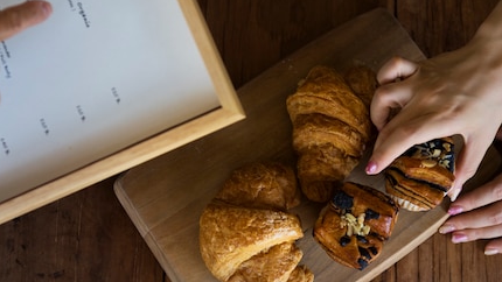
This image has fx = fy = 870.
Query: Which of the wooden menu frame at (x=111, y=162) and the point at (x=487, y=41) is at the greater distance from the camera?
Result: point at (x=487, y=41)
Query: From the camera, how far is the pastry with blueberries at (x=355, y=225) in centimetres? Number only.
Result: 77.5
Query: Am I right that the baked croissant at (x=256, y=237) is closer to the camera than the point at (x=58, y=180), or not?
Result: no
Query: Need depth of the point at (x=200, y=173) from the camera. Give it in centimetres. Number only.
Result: 83.4
